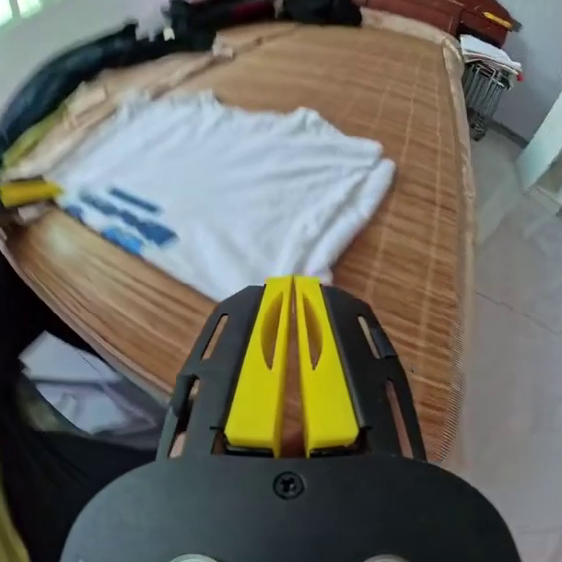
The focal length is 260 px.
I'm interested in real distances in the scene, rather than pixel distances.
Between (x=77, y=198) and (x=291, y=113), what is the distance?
0.632 meters

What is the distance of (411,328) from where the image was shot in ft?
1.191

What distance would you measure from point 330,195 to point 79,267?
510 mm

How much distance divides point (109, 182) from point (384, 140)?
28.60 inches

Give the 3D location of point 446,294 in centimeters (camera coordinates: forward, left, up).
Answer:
(39.6, -28.8, -2.1)

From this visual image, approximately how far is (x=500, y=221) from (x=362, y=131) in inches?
73.09

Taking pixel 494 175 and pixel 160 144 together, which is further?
pixel 494 175

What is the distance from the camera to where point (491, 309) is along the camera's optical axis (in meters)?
1.284

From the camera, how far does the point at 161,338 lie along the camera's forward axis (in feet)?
1.125

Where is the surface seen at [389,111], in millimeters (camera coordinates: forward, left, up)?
(713, -352, 568)

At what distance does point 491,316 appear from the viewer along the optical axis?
1260 mm

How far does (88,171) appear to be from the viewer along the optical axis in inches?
22.68

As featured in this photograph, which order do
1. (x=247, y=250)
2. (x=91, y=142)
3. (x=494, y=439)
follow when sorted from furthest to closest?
(x=494, y=439) > (x=91, y=142) > (x=247, y=250)

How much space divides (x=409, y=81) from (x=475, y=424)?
1.713 meters

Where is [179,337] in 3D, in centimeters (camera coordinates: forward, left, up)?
(34.1, 14.2, -7.7)

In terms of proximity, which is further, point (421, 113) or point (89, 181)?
point (421, 113)

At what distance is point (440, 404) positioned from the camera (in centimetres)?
28.5

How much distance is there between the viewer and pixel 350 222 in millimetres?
455

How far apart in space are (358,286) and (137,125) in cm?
84.9

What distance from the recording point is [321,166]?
544 mm

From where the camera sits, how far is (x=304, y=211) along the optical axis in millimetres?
483

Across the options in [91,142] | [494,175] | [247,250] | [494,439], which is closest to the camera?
[247,250]
